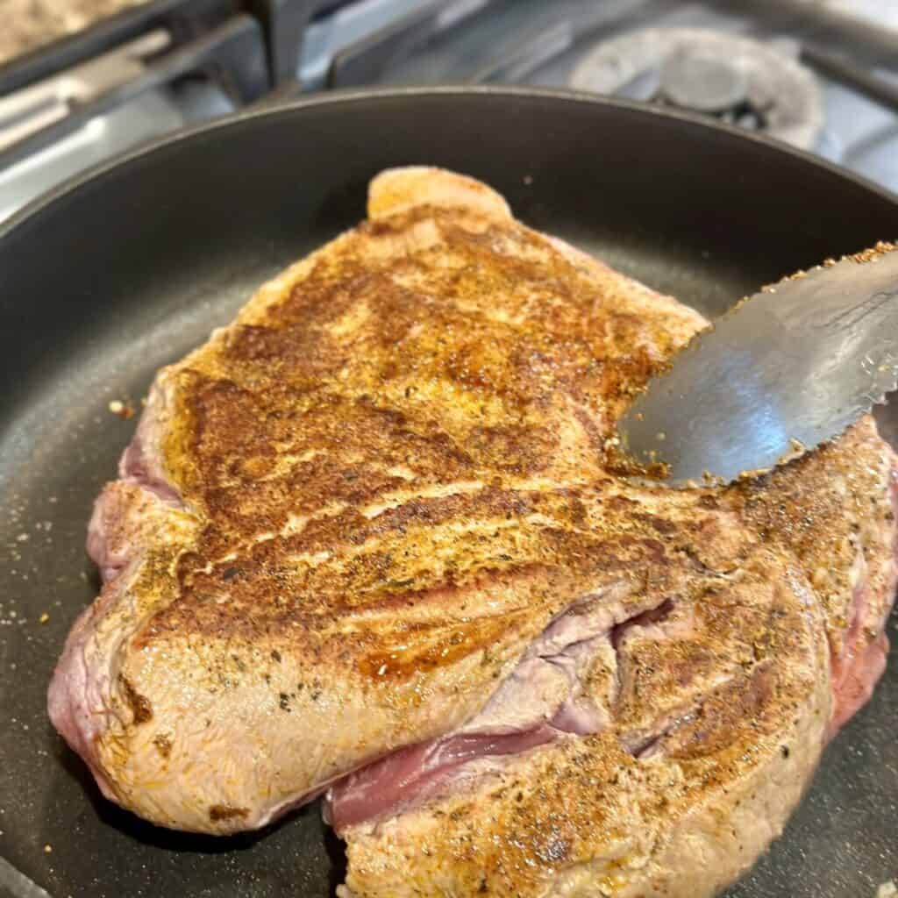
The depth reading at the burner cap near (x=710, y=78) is 55 cm.
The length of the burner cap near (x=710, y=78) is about 10 cm.
